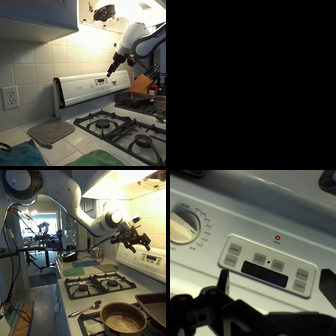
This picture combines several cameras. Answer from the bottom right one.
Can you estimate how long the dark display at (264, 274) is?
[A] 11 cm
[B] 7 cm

B

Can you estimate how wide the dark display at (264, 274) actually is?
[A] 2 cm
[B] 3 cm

A

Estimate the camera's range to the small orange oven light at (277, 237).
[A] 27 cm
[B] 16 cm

A

